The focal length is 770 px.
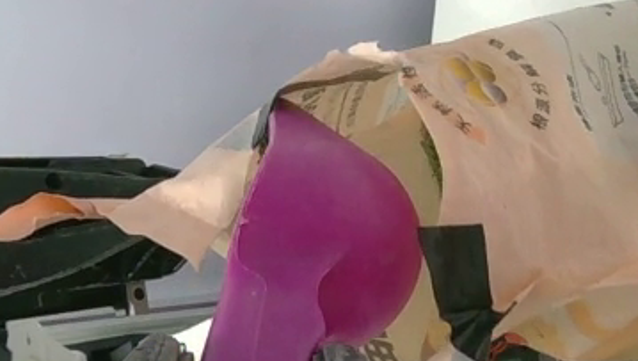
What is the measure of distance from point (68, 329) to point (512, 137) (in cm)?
54.6

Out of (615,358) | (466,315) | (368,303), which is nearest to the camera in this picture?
(368,303)

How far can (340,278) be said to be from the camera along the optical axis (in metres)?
0.16

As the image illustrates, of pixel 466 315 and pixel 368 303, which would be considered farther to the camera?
pixel 466 315

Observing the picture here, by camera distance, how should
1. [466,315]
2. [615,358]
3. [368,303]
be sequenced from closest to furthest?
[368,303] → [466,315] → [615,358]

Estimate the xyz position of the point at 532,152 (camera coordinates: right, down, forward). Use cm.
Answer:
(5.4, -0.7, 20.1)

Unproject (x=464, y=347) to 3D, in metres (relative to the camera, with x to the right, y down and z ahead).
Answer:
(0.037, 0.043, 0.197)

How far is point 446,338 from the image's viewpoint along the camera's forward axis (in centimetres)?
19.4

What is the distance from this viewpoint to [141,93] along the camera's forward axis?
752 millimetres

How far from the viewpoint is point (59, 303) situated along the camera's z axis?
337 mm

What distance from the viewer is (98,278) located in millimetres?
341

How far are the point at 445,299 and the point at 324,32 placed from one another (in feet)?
1.95

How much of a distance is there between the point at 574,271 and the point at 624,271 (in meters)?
0.02

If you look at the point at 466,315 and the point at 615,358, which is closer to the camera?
the point at 466,315

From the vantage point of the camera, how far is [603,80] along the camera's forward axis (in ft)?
0.77

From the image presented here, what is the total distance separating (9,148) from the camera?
2.478ft

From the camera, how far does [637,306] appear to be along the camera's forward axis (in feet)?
0.82

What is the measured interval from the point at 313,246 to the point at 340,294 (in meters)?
0.01

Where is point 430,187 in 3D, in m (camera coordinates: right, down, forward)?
(0.027, 0.002, 0.193)

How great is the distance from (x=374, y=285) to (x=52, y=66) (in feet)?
2.04

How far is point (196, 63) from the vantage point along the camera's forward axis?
0.75m

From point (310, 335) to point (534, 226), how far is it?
0.277 feet
